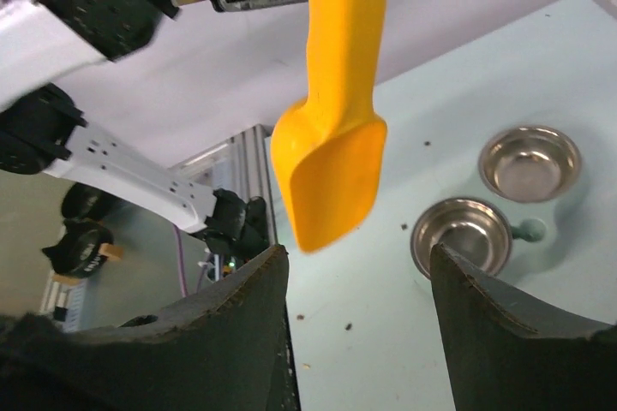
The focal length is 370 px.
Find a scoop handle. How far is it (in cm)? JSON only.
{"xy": [344, 20], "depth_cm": 13.0}
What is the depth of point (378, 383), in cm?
49.8
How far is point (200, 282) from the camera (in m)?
0.682
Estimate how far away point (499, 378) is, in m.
0.074
